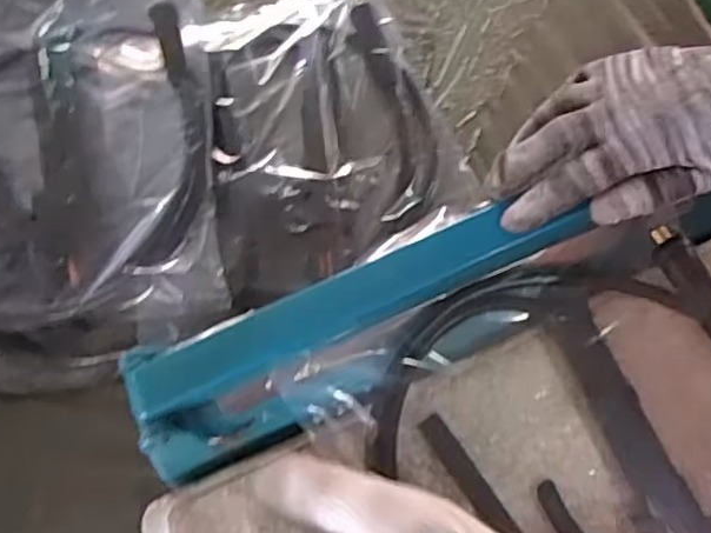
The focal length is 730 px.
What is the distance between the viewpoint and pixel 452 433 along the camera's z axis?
41.2cm

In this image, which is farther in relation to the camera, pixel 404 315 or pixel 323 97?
pixel 323 97

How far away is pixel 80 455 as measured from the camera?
1.656ft

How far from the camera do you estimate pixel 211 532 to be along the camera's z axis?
16.14 inches

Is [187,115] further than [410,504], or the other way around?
[187,115]

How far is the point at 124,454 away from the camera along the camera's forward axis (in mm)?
499

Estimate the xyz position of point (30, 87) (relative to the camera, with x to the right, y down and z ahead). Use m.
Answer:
(-0.233, -0.131, 0.553)

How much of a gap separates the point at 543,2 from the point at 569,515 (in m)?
0.40

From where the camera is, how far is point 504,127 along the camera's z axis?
53.7 centimetres

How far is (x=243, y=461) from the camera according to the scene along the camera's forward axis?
1.402ft

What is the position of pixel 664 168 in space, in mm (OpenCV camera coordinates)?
(158, -50, 355)

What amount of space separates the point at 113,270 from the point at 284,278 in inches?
4.25

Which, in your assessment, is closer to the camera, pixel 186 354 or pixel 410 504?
pixel 410 504

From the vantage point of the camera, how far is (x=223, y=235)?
496 millimetres

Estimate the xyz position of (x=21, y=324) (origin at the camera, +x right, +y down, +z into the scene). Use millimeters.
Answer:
(-208, 35, 491)

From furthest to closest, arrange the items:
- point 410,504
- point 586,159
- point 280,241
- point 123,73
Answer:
point 123,73, point 280,241, point 586,159, point 410,504

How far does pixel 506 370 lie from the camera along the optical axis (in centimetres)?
41.9

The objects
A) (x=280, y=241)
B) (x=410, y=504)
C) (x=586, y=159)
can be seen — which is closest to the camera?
(x=410, y=504)

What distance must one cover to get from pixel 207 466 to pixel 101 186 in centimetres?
21.3

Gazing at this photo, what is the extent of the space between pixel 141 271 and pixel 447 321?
200 mm

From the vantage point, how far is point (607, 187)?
14.26 inches

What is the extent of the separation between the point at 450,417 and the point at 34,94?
0.38m

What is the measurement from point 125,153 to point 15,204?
79 mm
